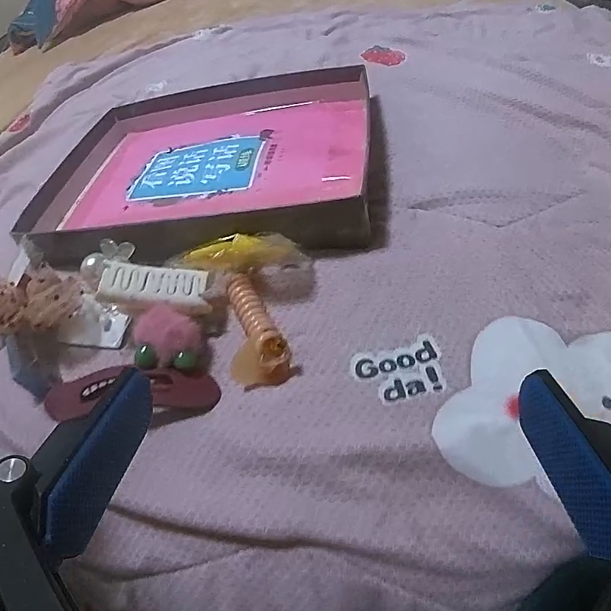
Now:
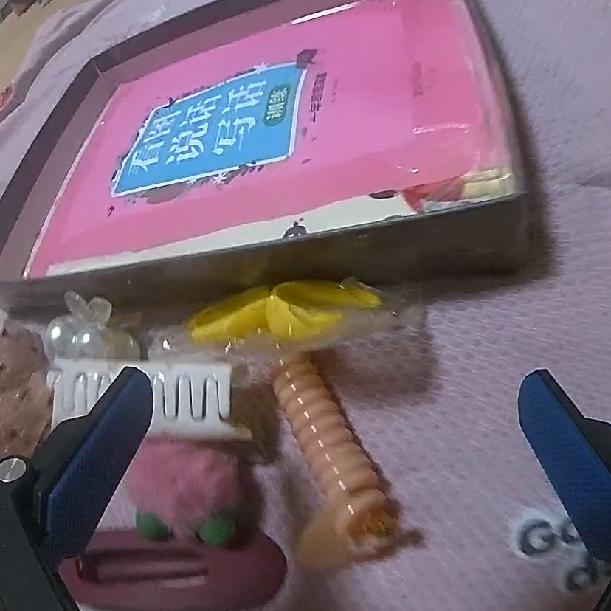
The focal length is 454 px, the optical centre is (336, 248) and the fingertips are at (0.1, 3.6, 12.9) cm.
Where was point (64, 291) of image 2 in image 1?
[99, 240]
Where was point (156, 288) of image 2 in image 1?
[161, 246]
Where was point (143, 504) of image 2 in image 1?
[145, 337]
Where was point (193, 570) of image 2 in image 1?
[164, 389]
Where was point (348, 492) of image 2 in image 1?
[261, 330]
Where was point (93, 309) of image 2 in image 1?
[121, 249]
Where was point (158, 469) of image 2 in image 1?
[159, 316]
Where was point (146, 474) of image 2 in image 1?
[150, 323]
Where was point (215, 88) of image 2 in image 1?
[204, 145]
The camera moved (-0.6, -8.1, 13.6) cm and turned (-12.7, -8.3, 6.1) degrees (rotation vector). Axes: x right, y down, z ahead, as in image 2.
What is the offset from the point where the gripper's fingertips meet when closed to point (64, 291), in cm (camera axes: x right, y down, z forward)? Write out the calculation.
Match in image 1: (99, 240)
Lens distortion: large, but it has little effect on this depth
Without the rotation = (99, 240) rotated by (12.7, 8.3, -6.1) degrees = (168, 162)
Parallax in y = 162 - 291 = -129 px
Pixels from centre = 162 - 248 = -86 px
Depth = (focal length * move down - pixels from centre * move ahead) / parallax = (454 * (-8.1) - (-86) * 13.6) / (-129) = (-3677.4 - (-1169.6)) / (-129) = -2507.8 / (-129) = 19.4 cm
Right of the camera ≈ -13.4 cm
Down from the camera ≈ 2.1 cm
From the fingertips = (right, down, depth) - fingertips = (-13.4, 2.1, 19.4) - (0.1, 3.6, 12.9) = (-13.5, -1.5, 6.5) cm
If I closed now, would that point be between the fingertips? no
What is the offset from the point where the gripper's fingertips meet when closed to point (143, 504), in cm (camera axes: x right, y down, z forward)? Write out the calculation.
Match in image 1: (145, 337)
Lens distortion: too large to triangulate
Depth by eye ≈ 12.8 cm
Right of the camera ≈ -6.6 cm
Down from the camera ≈ 8.8 cm
From the fingertips = (right, down, depth) - fingertips = (-6.6, 8.8, 12.8) - (0.1, 3.6, 12.9) = (-6.7, 5.2, -0.1) cm
If I closed now, would that point be between the fingertips? no
